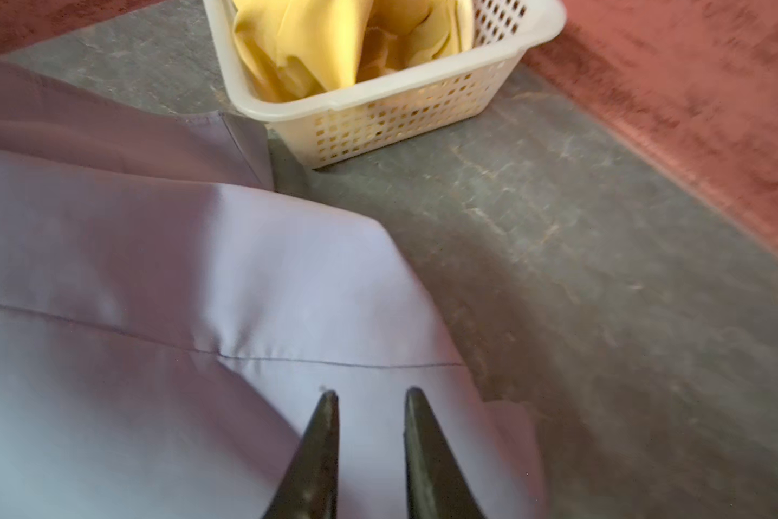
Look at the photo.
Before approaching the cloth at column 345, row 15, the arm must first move 0.6 inches left and 3.4 inches up.
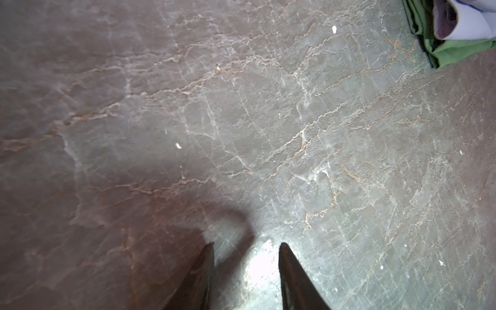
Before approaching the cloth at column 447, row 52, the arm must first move 9.9 inches right and 3.8 inches up.
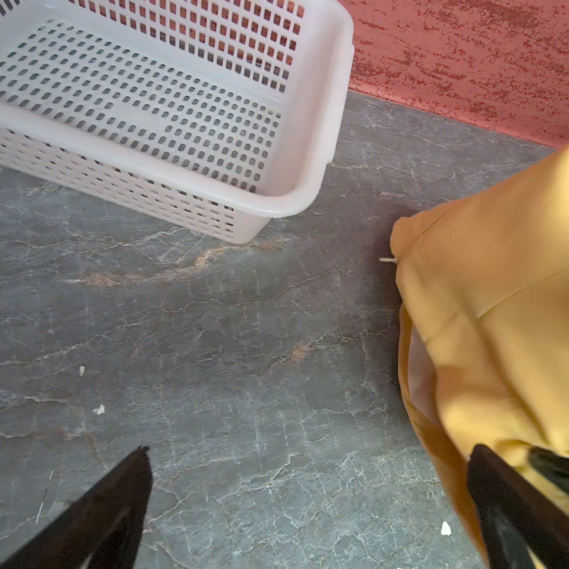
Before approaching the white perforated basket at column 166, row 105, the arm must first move 5.8 inches left and 3.6 inches up.
